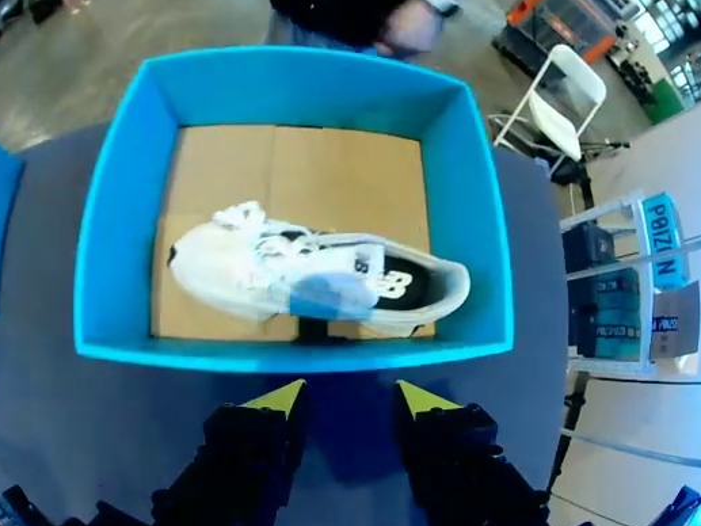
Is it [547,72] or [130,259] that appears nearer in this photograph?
[130,259]

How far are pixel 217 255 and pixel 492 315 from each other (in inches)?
10.35

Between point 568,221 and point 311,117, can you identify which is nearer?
point 311,117

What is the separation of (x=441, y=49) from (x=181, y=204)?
2.203 metres

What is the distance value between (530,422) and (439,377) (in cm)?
23.0

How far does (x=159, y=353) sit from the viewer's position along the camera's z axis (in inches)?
6.51

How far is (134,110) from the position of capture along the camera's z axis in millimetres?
197

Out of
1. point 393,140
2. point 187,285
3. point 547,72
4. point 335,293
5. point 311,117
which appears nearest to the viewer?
point 335,293

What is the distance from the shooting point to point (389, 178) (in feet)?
1.228

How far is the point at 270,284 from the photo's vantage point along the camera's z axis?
0.746 feet

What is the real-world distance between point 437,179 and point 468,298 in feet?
0.532

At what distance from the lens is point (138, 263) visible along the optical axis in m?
0.252

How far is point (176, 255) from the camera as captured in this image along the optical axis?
0.794 feet

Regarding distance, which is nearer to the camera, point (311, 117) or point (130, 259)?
point (130, 259)

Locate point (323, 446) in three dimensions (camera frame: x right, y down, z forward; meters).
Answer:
(-0.034, 0.222, 0.295)

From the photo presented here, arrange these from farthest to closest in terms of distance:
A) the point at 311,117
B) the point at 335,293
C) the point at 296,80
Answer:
the point at 311,117
the point at 296,80
the point at 335,293

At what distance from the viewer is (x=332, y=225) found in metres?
0.345

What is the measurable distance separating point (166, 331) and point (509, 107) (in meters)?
2.305

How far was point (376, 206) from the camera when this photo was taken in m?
0.362

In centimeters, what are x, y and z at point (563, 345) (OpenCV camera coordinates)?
(39.8, 14.7, 40.8)

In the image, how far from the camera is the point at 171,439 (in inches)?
9.93

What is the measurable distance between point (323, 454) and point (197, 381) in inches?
6.94

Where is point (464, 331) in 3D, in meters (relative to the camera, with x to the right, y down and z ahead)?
(0.124, 0.073, 0.287)
